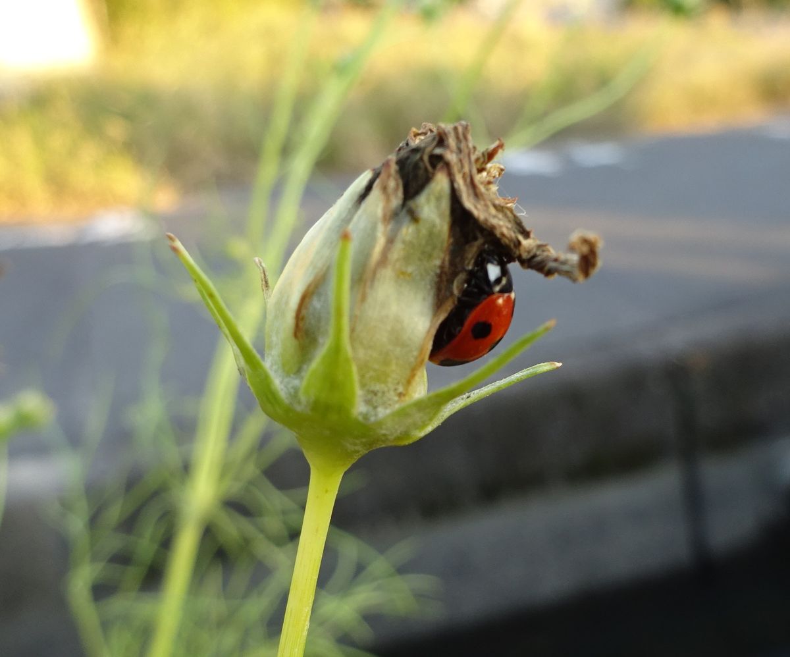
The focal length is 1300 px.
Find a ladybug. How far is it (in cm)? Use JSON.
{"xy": [476, 313], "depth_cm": 7.4}
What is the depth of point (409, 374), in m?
0.070
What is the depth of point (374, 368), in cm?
6.9
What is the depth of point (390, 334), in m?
0.069
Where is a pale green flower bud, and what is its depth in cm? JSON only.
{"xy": [386, 297], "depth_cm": 6.8}
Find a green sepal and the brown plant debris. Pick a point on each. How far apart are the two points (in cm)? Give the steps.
Green sepal: pixel (234, 339), depth ~ 6.8 cm
Brown plant debris: pixel (486, 201), depth ~ 7.2 cm
Difference across the image ~ 1.5 cm
Depth difference = 7.2 - 6.8 = 0.4 cm
Total distance = sqrt(difference across the image**2 + depth difference**2) = sqrt(1.5**2 + 0.4**2) = 1.6 cm
